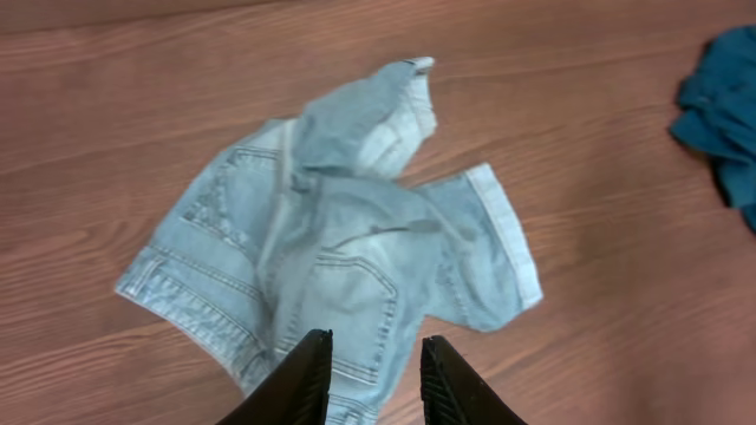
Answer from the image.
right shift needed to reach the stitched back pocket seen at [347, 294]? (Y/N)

N.

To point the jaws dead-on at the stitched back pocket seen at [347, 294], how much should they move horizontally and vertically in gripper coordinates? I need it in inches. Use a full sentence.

It's 1.4 inches left and 7.8 inches down in the gripper's frame.

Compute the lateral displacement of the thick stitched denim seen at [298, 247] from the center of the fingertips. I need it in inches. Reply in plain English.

3.7 inches left to line up with the thick stitched denim.

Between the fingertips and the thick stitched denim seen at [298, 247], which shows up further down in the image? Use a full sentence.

The fingertips are further down in the image.

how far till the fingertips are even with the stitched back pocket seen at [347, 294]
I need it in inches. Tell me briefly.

Around 10.8 inches forward.

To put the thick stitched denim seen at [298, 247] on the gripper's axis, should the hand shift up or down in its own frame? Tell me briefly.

Go down.

